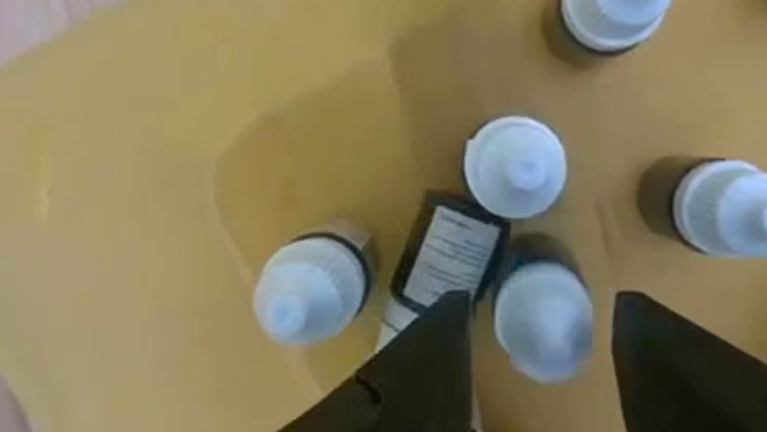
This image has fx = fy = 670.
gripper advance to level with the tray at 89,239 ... 38 mm
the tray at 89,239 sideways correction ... left: 97 mm
